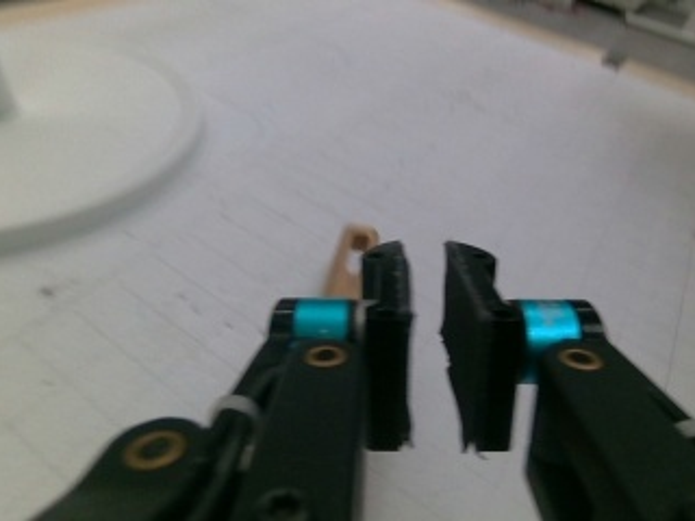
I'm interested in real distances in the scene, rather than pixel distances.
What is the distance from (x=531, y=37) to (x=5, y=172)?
48.2cm

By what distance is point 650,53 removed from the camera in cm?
246.6

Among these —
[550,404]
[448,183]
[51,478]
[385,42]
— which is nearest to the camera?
[550,404]

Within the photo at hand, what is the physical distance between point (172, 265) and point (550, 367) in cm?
18.5

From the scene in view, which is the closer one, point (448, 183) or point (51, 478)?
point (51, 478)

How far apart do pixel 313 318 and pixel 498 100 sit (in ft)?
1.124

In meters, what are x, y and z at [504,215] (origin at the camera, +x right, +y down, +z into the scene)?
(0.091, -0.026, 0.267)

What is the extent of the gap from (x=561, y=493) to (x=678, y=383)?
0.174 m

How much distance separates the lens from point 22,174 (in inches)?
9.23

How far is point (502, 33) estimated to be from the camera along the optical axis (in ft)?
1.605

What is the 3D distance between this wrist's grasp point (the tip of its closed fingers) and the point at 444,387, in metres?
0.088

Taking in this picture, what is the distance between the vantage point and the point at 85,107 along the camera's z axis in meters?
0.281

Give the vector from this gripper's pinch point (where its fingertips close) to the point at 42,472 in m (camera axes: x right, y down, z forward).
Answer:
(-0.112, 0.059, 0.041)

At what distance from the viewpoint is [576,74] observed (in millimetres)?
435

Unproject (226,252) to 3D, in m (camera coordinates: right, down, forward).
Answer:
(-0.056, -0.004, 0.226)

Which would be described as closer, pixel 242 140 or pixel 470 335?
pixel 470 335

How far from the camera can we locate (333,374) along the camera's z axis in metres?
0.067

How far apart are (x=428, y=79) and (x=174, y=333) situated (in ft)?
0.965

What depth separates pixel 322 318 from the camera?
0.278 ft

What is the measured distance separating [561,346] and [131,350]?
0.164 meters

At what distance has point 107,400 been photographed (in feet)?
0.561

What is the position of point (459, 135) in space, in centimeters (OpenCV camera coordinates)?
(7.9, -8.7, 32.5)

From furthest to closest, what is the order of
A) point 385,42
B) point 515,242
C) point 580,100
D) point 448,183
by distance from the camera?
point 385,42, point 580,100, point 448,183, point 515,242

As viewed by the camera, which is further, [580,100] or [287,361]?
[580,100]

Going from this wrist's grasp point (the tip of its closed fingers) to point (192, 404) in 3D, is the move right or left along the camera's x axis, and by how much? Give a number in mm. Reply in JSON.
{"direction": "left", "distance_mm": 72}

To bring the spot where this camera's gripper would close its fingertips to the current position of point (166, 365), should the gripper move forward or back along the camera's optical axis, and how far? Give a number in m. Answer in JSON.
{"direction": "forward", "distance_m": 0.070}

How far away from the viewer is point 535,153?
32.2 cm
